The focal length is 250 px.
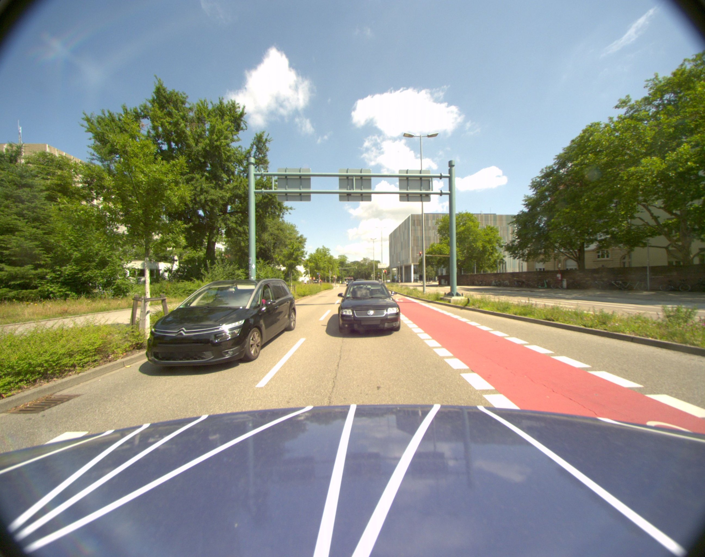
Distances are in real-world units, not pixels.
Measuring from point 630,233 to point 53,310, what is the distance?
41480 millimetres

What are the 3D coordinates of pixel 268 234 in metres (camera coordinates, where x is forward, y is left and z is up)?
(35.45, 12.23, 6.71)

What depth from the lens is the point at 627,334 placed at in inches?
218

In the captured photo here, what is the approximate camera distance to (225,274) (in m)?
22.6

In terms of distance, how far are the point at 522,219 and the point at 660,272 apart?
12.0 metres

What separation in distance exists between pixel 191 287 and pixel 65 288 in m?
6.02

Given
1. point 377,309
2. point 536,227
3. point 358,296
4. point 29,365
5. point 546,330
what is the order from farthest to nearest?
point 536,227 > point 358,296 > point 546,330 > point 377,309 > point 29,365

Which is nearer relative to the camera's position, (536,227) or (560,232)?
(560,232)

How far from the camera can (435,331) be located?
7.32m

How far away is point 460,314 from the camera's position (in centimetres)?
1020

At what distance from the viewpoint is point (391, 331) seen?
6296 millimetres

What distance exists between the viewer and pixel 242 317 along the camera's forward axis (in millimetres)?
4775

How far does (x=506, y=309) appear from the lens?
9.23 m

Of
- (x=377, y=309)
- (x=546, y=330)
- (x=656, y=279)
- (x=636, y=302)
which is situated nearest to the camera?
(x=377, y=309)

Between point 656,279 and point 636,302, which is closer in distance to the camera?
point 636,302

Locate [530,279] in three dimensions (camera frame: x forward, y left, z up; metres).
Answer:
(34.18, -24.39, 0.20)

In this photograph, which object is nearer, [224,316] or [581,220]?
[224,316]

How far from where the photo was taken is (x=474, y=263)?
51499mm

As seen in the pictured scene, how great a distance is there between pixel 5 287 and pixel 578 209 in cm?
3993

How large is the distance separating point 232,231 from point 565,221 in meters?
32.4

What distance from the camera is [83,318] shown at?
983cm

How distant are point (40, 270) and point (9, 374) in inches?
557

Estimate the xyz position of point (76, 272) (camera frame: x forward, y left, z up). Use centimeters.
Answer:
(1242, 1395, 42)
